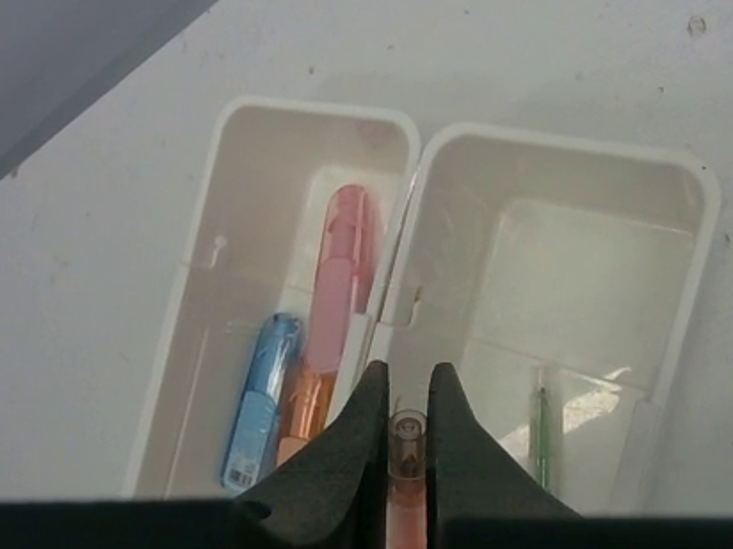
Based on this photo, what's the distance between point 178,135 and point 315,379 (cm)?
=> A string stretched from point 178,135 to point 315,379 would measure 17.0 cm.
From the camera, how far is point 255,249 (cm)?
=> Point 255,249 has a depth from the camera of 31.4 cm.
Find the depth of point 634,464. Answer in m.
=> In this image, the depth of point 634,464 is roughly 0.187 m.
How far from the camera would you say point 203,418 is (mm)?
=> In camera coordinates, point 203,418 has a depth of 307 mm.
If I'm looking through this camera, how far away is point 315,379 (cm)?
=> Measured from the camera, point 315,379 is 30.2 cm away.
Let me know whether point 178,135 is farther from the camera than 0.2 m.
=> Yes
